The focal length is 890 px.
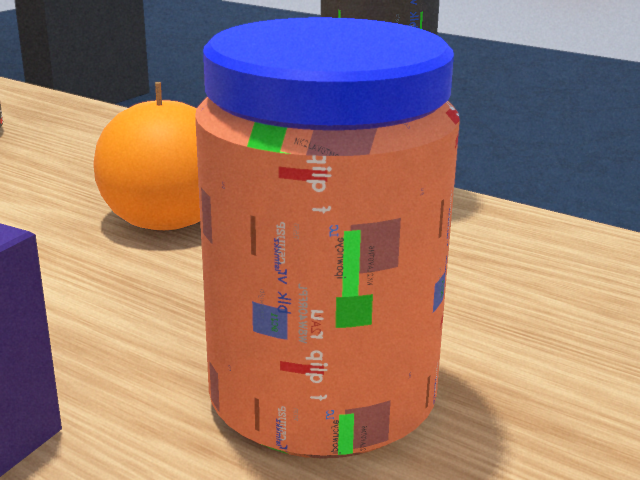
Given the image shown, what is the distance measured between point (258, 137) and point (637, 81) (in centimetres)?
432.0

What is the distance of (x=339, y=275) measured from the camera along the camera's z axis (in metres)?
0.235

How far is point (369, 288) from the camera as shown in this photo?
0.239 m

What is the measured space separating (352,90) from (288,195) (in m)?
0.031

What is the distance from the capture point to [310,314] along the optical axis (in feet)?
0.788

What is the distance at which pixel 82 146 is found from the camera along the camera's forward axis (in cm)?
51.8

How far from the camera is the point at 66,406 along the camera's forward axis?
290mm

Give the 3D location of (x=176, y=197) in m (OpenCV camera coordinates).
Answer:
(-0.062, -0.018, 0.385)

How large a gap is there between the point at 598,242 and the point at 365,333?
0.663 ft

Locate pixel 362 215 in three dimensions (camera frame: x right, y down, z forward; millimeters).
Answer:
(11, -6, 229)

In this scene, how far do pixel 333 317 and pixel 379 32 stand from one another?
84mm

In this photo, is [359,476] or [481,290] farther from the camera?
[481,290]

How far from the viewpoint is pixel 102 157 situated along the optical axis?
39.0cm

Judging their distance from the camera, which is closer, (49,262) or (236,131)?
(236,131)

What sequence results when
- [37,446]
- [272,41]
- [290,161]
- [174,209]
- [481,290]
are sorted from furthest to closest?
1. [174,209]
2. [481,290]
3. [37,446]
4. [272,41]
5. [290,161]

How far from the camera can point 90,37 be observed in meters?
3.564

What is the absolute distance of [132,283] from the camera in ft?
1.204
